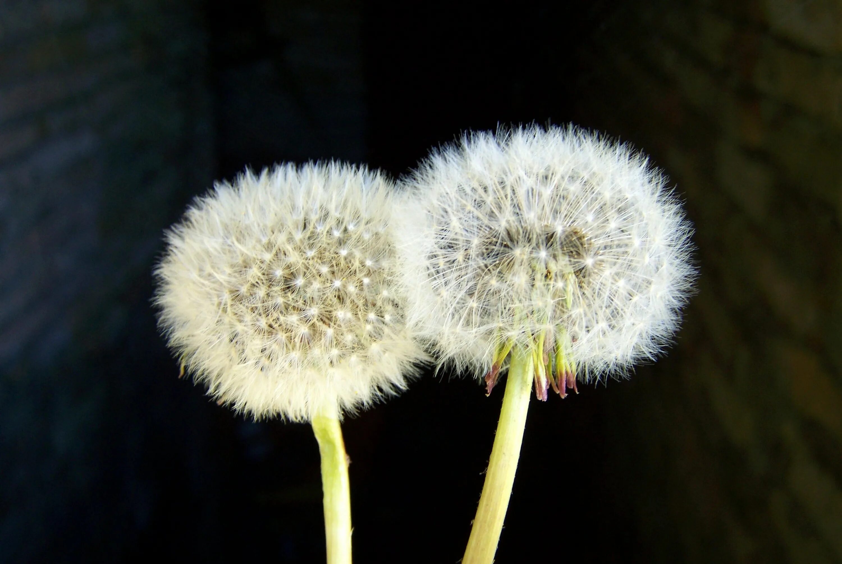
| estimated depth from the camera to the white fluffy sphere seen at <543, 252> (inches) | 4.3 |
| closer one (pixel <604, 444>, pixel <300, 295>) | pixel <300, 295> |
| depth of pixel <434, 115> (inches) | 6.2 |
